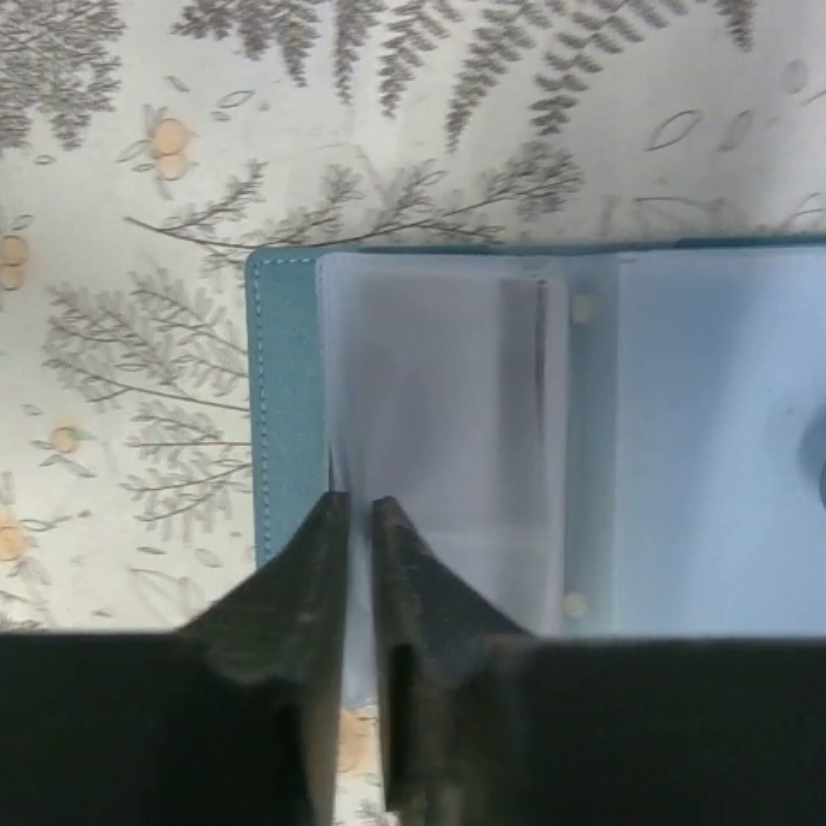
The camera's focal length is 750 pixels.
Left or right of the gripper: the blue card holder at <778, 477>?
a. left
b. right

b

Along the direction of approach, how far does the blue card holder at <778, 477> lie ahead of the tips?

17 millimetres

